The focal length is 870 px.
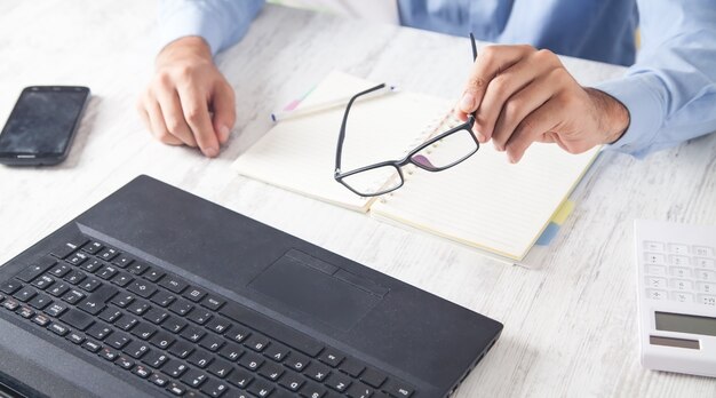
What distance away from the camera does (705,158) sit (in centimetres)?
100

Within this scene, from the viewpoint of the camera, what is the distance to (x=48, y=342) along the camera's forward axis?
30.2 inches

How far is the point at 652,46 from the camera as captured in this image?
1104 mm

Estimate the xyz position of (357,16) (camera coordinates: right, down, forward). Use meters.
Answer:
(0.00, -0.30, 1.44)

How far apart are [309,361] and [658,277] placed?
337 millimetres

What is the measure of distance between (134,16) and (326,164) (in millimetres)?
522

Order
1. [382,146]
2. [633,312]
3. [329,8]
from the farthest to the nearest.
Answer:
[329,8]
[382,146]
[633,312]

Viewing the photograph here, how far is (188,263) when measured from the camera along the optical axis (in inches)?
33.2

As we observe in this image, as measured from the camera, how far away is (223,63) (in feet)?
3.95

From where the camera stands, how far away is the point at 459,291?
0.84m

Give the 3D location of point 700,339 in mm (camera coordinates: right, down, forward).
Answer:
(294, 120, 747)

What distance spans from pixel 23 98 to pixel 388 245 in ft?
1.77

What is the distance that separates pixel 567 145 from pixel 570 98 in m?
0.07

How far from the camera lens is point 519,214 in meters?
0.90

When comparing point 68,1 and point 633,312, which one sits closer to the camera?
point 633,312

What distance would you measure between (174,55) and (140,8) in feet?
0.86

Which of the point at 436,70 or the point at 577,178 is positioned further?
the point at 436,70

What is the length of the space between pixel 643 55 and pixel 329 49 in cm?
42

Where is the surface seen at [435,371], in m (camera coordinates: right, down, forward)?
(0.06, 0.14, 0.72)

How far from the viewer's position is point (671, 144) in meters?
1.01

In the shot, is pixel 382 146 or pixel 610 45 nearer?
pixel 382 146

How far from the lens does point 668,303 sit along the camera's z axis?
0.79m

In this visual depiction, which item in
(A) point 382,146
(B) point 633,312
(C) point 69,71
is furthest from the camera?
(C) point 69,71
